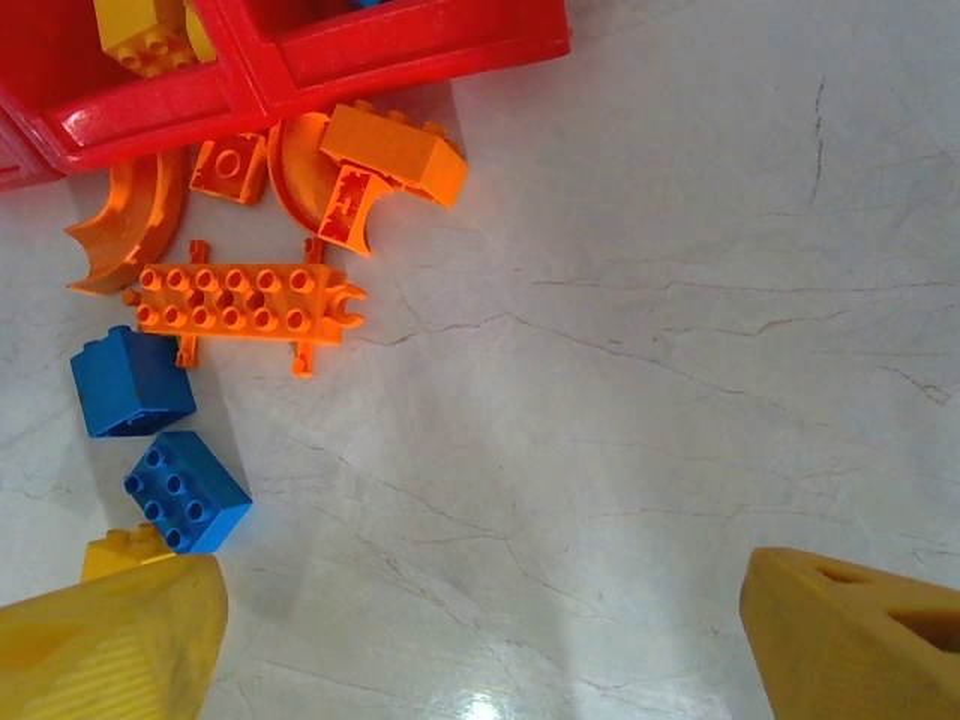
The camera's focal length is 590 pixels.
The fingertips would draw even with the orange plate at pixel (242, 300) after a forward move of 17cm.
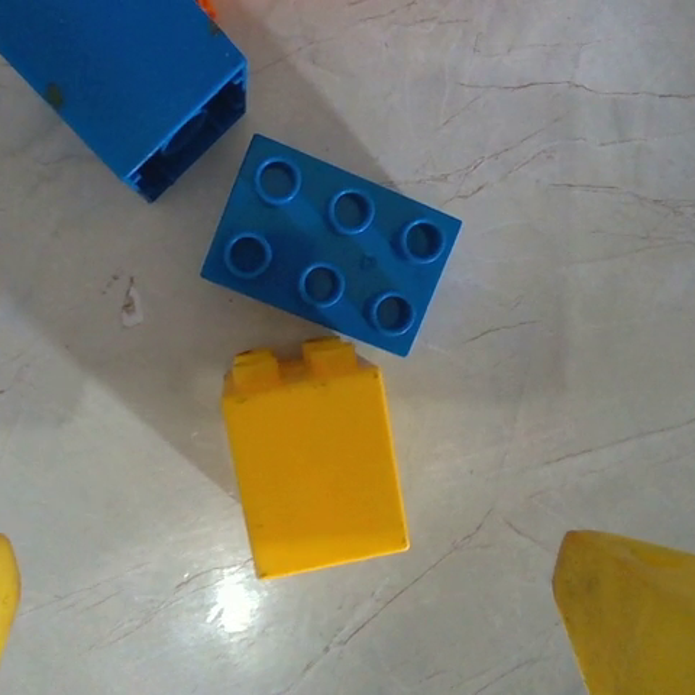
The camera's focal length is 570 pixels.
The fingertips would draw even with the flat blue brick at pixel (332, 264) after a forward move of 5cm.
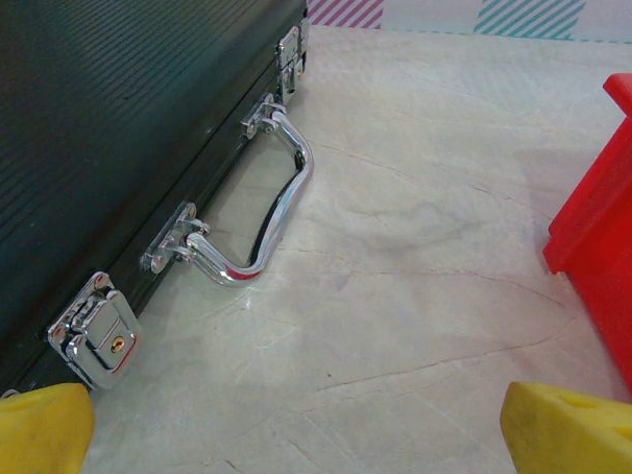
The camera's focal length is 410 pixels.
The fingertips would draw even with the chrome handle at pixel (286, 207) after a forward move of 13cm.
